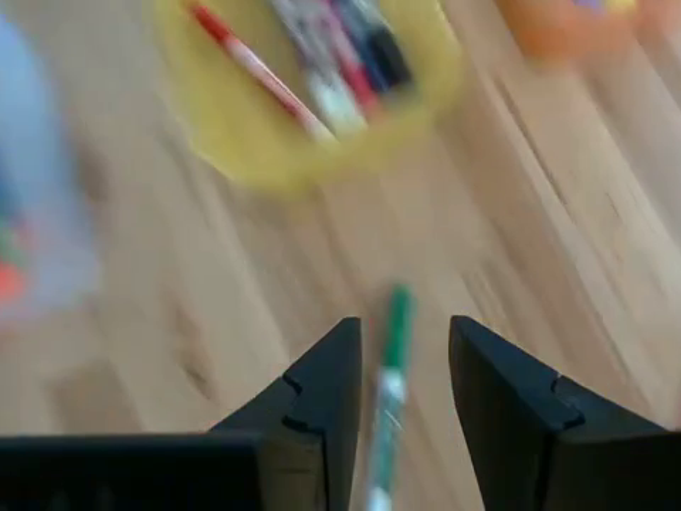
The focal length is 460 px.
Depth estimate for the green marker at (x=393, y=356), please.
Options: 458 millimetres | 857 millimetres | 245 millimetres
245 millimetres
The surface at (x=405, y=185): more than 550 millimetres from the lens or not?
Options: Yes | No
No
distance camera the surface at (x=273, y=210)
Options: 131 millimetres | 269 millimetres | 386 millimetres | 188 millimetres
269 millimetres
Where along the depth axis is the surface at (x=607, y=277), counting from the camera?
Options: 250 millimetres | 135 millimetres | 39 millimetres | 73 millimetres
250 millimetres
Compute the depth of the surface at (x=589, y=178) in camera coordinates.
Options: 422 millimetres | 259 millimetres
259 millimetres
